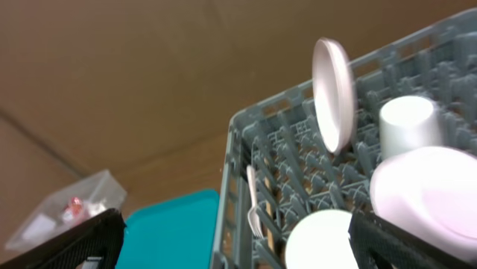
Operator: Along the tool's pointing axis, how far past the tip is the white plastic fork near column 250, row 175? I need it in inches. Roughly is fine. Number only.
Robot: 13
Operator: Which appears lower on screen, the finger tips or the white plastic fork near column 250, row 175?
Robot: the finger tips
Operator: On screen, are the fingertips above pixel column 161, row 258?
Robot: yes
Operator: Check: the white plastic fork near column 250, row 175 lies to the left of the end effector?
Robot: no
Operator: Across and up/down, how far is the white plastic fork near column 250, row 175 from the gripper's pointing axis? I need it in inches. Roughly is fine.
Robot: 1 to the right, 8 down
